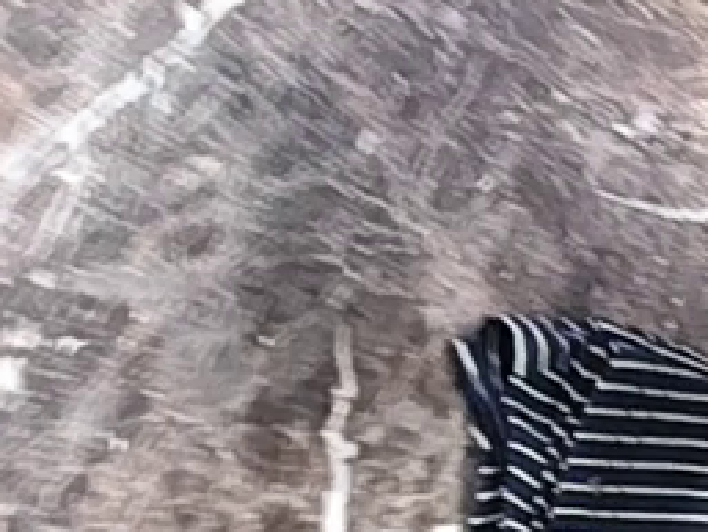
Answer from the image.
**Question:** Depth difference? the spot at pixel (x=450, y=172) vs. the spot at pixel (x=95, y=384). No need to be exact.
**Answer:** The spot at pixel (x=450, y=172) sits 2 inches further back.

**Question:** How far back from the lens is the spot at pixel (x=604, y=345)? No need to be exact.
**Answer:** Approximately 10 inches.

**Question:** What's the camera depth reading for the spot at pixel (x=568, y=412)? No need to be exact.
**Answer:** Approximately 10 inches.

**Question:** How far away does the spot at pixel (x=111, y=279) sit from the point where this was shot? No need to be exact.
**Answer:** Somewhere near 11 inches.

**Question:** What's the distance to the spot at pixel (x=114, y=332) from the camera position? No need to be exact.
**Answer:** 10 inches.

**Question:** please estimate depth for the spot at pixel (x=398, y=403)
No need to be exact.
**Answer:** I'd say 10 inches.

